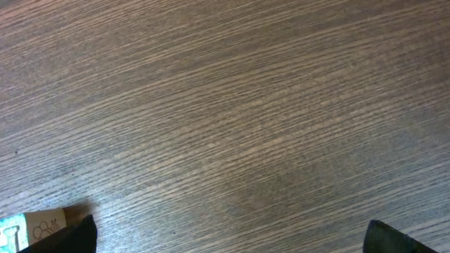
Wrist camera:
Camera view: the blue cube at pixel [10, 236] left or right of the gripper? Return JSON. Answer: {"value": "left"}
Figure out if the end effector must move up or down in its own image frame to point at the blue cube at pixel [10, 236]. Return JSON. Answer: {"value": "down"}
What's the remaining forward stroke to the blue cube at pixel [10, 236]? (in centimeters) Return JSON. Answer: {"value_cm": 3.6}
